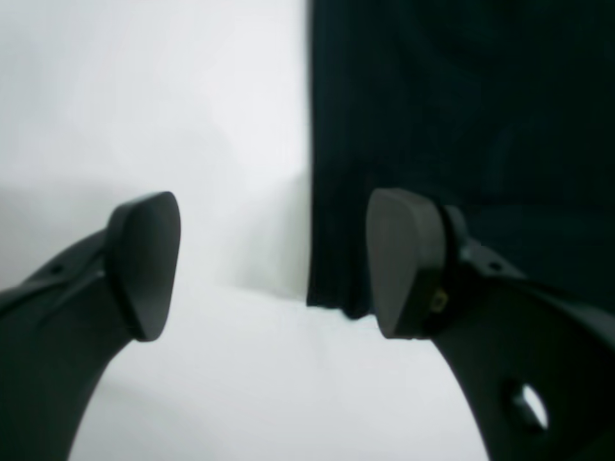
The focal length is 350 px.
**What depth would a depth sensor at the camera report for the T-shirt seen at 494,129 in cm? Tell me briefly.**
Around 22.2 centimetres.

**Guess how far the spot at 95,22 is from the lens. (Unit: cm) Tell me briefly.**
I'd say 25.1 centimetres.

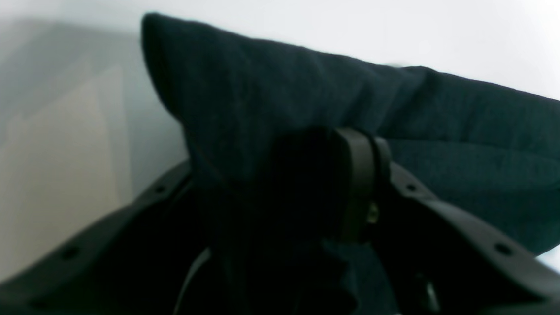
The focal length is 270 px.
**What depth would a depth sensor at the camera report for the spot at 169,187 in cm? Tell me briefly.**
Around 8.7 centimetres.

**Guess how far the spot at 38,129 is from the lens. (Unit: cm) Tell me briefly.**
I'd say 10.5 centimetres.

